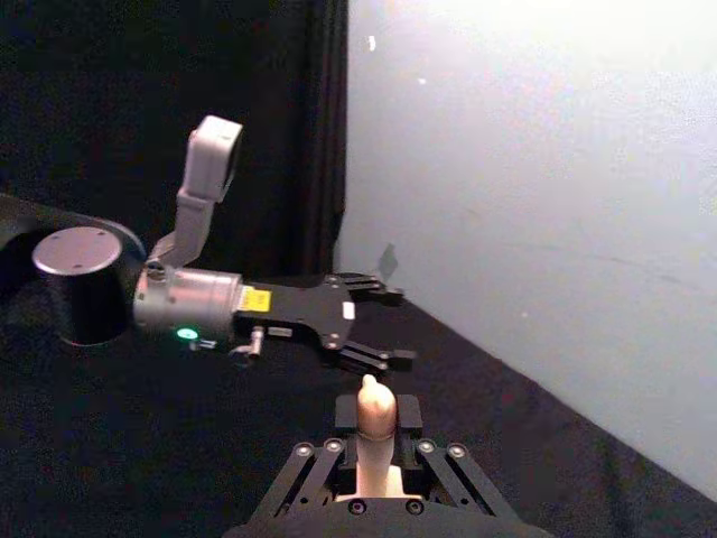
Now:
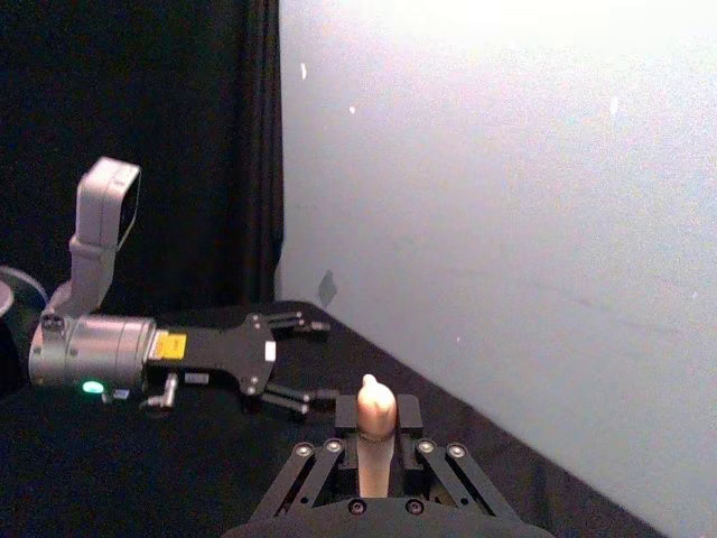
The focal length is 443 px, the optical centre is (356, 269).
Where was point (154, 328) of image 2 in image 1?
[241, 283]
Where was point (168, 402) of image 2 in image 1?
[256, 351]
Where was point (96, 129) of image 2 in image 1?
[173, 103]
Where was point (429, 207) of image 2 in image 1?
[500, 181]
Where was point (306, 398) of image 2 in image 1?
[384, 356]
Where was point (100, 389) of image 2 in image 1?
[194, 335]
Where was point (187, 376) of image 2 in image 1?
[271, 329]
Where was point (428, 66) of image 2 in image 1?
[506, 35]
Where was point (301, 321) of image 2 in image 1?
[376, 284]
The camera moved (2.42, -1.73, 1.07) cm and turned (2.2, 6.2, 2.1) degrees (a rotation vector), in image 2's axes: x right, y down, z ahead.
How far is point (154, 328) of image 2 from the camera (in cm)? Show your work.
Match in image 1: (241, 283)
Lens distortion: small
With the camera's turn undone = (241, 283) rotated by (-2.2, -6.2, -2.1) degrees = (189, 306)
Shift in x = 189 - 154 = 35 px
Pixels from centre = 189 - 356 = -167 px
Depth = (focal length × move right - pixels from centre × move ahead) / shift = (443 × 2.42 - (-167) × 1.07) / 35 = (1072.06 - (-178.69)) / 35 = 1250.75 / 35 = 35.7 cm
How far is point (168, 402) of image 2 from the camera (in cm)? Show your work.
Match in image 1: (256, 351)
Lens distortion: small
With the camera's turn undone = (256, 351) rotated by (-2.2, -6.2, -2.1) degrees = (207, 376)
Shift in x = 207 - 168 = 39 px
Pixels from centre = 207 - 356 = -149 px
Depth = (focal length × move right - pixels from centre × move ahead) / shift = (443 × 2.42 - (-149) × 1.07) / 39 = (1072.06 - (-159.43)) / 39 = 1231.49 / 39 = 31.6 cm
